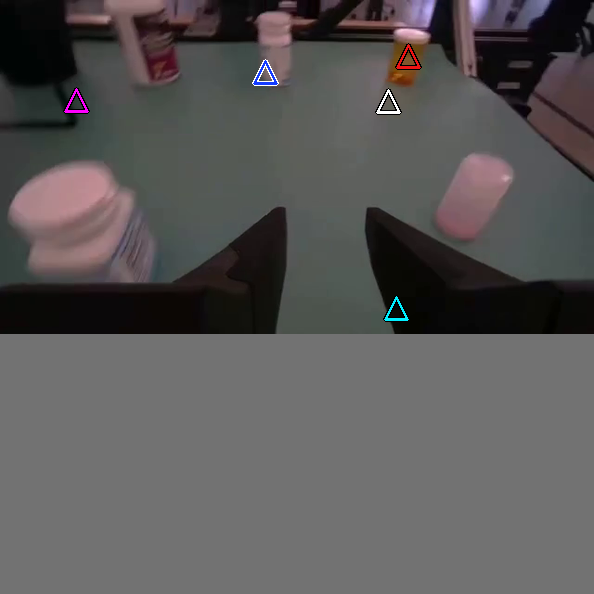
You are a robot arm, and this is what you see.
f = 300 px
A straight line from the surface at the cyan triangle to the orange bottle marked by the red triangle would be 384 mm long.
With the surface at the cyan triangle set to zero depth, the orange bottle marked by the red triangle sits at 314 mm.
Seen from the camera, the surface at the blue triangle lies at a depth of 392 mm.
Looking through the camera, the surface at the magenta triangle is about 358 mm away.
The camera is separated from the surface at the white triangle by 388 mm.
